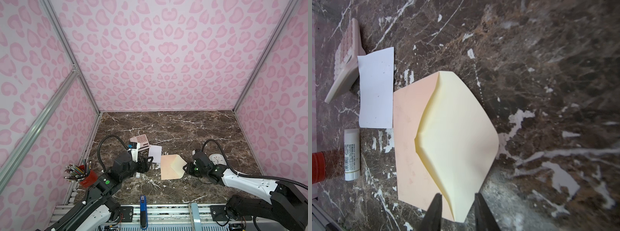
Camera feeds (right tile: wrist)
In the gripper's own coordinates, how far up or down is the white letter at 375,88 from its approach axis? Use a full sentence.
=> For the arm to point straight at the white letter at 375,88, its up/down shift in the gripper's own frame is 1.0 inches up.
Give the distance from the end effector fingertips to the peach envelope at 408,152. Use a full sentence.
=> The separation between the fingertips and the peach envelope at 408,152 measures 4.7 inches.
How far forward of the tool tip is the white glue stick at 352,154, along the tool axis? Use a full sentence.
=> The white glue stick at 352,154 lies ahead of the gripper tips, along the gripper axis, by 5.6 inches.
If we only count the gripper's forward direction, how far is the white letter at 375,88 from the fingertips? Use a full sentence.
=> For the fingertips to be even with the white letter at 375,88, the arm must advance 6.5 inches.
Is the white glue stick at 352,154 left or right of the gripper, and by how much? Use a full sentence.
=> The sideways correction needed to align the end effector with the white glue stick at 352,154 is 8.3 inches left.
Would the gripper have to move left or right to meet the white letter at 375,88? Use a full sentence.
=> Aligning the TCP with the white letter at 375,88 requires a shift to the left.
